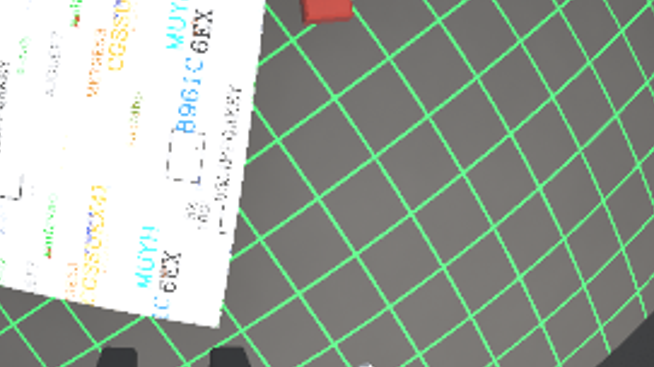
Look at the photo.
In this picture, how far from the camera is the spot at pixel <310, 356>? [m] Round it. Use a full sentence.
The distance from the camera to the spot at pixel <310, 356> is 0.29 metres.
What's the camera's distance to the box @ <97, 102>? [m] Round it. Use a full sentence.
The camera is separated from the box @ <97, 102> by 0.23 metres.
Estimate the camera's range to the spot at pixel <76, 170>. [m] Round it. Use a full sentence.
In this image, the depth of the spot at pixel <76, 170> is roughly 0.24 metres.
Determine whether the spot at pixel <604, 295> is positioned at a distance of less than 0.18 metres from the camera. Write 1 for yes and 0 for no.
0
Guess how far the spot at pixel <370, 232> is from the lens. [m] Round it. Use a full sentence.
Measured from the camera, the spot at pixel <370, 232> is 0.29 metres away.
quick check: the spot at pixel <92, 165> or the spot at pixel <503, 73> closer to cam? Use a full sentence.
Looking at the spot at pixel <92, 165> and the spot at pixel <503, 73>, what sits nearer the lens is the spot at pixel <92, 165>.
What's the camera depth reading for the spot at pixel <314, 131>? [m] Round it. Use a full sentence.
Along the camera's viewing axis, the spot at pixel <314, 131> is 0.28 metres out.
